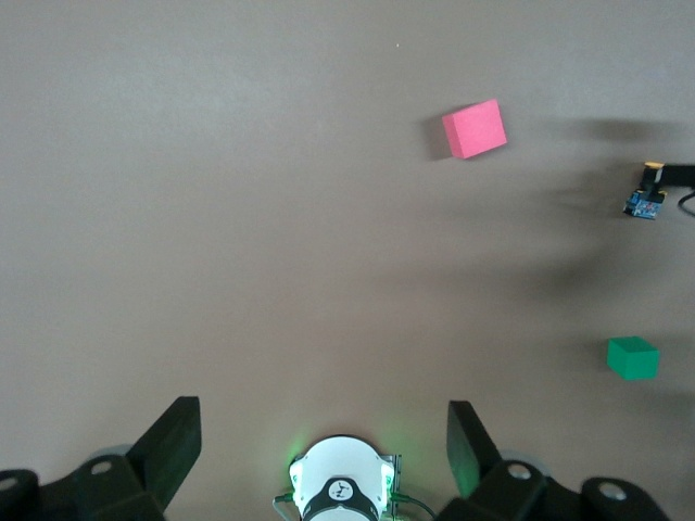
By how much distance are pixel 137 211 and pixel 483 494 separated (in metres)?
0.653

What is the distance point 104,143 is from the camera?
1.971ft

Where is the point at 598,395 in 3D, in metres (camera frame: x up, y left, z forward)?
(-0.228, -0.432, 0.727)

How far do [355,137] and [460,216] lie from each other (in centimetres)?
19.6

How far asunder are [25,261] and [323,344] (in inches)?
19.01

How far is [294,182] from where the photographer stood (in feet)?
2.032

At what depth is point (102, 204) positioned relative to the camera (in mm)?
626

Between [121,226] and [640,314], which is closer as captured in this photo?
[121,226]

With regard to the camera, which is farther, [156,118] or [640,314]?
[640,314]

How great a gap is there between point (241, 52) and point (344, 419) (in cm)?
60.1

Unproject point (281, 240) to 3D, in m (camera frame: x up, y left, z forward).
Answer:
(0.038, 0.106, 0.644)

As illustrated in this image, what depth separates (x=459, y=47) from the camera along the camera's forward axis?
22.41 inches

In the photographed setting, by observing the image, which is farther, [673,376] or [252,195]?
[673,376]

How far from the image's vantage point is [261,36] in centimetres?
56.3

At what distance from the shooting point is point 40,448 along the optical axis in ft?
2.456

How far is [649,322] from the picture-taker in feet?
2.260

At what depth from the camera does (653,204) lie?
60.5 cm

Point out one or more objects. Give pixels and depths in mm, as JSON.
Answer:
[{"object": "button", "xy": [640, 204], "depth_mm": 606}]
